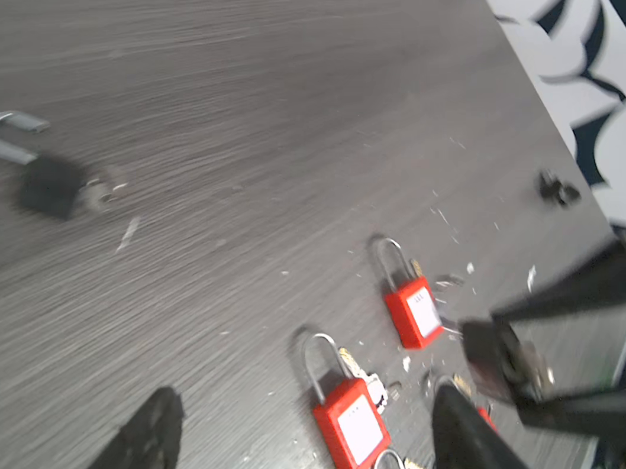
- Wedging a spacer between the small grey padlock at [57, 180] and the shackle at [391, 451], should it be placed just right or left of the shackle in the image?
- Left
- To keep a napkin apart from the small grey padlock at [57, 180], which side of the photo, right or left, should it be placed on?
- Right
